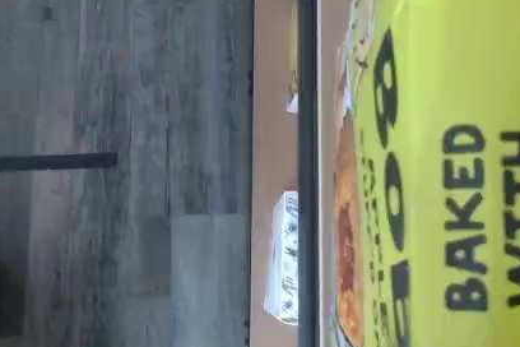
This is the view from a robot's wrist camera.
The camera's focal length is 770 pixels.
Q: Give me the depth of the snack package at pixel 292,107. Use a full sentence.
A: The snack package at pixel 292,107 appears at a camera distance of 94.5 cm.
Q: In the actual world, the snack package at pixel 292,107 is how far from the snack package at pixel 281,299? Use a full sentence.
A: Measured point to point, the snack package at pixel 292,107 and the snack package at pixel 281,299 are 27.3 cm apart.
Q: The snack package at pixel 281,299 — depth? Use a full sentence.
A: The range from the camera to the snack package at pixel 281,299 is 74.2 cm.
